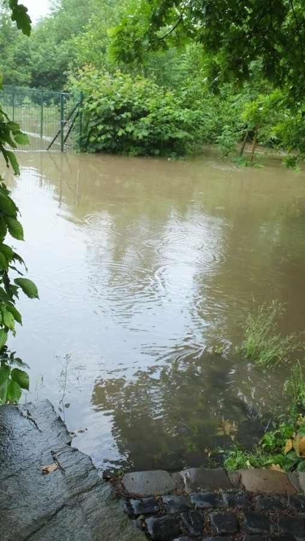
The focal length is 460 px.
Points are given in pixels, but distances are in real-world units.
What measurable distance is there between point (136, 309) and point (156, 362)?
109 cm

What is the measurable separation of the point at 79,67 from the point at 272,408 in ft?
84.6

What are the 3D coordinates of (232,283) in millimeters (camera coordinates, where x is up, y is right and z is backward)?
(-185, 1147, -6594)

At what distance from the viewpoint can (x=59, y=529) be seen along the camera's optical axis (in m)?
2.06

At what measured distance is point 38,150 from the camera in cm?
1619

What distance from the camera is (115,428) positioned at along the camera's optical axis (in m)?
3.64

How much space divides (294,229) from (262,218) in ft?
2.83

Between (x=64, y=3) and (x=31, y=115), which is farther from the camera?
(x=64, y=3)

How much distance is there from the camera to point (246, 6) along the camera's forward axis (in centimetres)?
542

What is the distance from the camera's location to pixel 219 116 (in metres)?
20.1

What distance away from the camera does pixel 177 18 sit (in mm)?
5750

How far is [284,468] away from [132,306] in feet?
9.28

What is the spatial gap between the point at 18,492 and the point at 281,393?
274 centimetres

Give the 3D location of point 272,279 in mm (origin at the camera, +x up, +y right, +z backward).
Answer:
(-140, 1802, -6887)

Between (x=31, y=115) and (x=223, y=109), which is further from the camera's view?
(x=223, y=109)

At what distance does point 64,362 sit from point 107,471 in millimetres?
1413

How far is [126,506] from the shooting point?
2508mm

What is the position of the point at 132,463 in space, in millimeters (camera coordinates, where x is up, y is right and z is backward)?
(-1377, -146, -3273)

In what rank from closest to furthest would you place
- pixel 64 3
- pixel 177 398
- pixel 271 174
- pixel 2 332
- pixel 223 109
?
pixel 2 332 → pixel 177 398 → pixel 271 174 → pixel 223 109 → pixel 64 3

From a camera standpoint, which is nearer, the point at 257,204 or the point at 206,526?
the point at 206,526

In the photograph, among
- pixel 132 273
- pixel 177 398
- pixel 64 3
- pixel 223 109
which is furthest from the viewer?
pixel 64 3

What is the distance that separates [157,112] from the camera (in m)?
16.8

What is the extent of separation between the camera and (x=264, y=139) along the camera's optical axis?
60.3 feet
